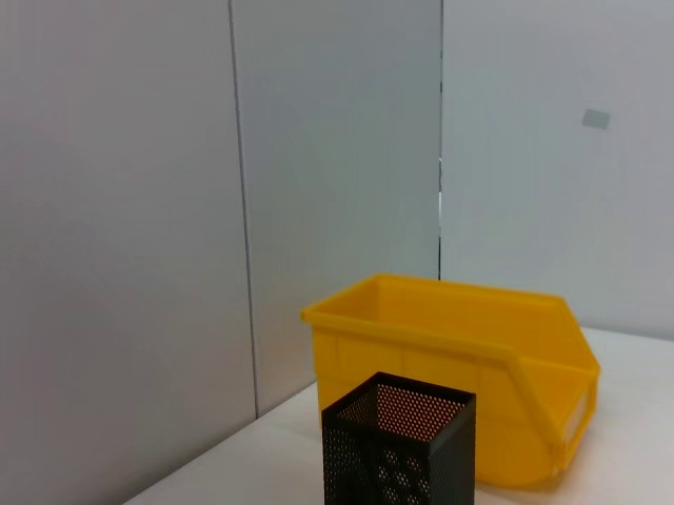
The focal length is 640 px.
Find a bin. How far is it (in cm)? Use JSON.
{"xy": [518, 363], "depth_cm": 44.9}
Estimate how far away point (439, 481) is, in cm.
36.6
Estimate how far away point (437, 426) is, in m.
0.420
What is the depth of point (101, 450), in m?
0.477
